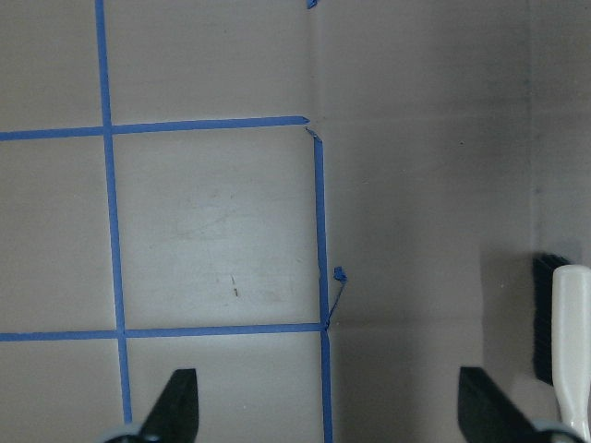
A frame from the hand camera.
Q: Forward distance along the gripper's axis, fingertips to the brush seen at (560,281)? Report lengths in centimetres. Answer in JSON.
A: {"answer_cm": 27.0}
Q: How far do I shift left or right to line up with the brush seen at (560,281)? Report lengths in centimetres. Answer in JSON. Positive means left.
A: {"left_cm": -25.0}
